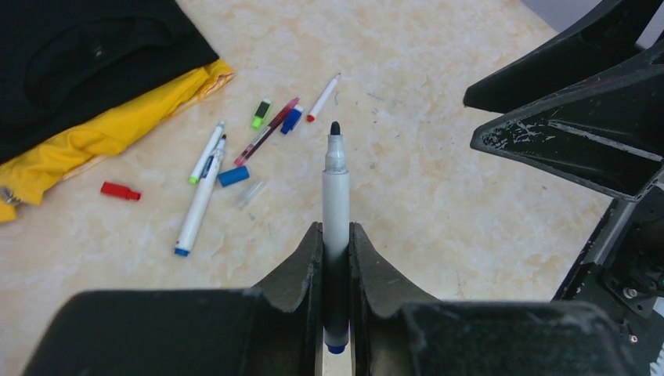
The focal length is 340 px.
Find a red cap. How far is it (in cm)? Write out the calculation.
Location: (113, 189)
Edge pixels: (102, 187), (140, 196)
Apparent span = √((140 − 102)² + (196 − 187)²) = 39 px
Real span ≈ 3.6 cm
Distance = focal length × real span ÷ apparent span = 340 × 3.6 ÷ 39 = 31.4 cm
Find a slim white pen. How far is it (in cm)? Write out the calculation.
Location: (208, 176)
Edge pixels: (180, 256), (224, 134)
Apparent span = √((224 − 180)² + (256 − 134)²) = 130 px
Real span ≈ 13.8 cm
Distance = focal length × real span ÷ apparent span = 340 × 13.8 ÷ 130 = 36.1 cm
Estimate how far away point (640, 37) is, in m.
0.19
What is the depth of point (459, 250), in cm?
40.0
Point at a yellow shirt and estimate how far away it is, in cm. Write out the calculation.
Location: (102, 136)
Edge pixels: (106, 111), (126, 147)
Apparent span = √((126 − 106)² + (147 − 111)²) = 41 px
Real span ≈ 4.0 cm
Distance = focal length × real span ÷ apparent span = 340 × 4.0 ÷ 41 = 33.2 cm
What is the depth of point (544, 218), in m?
0.44
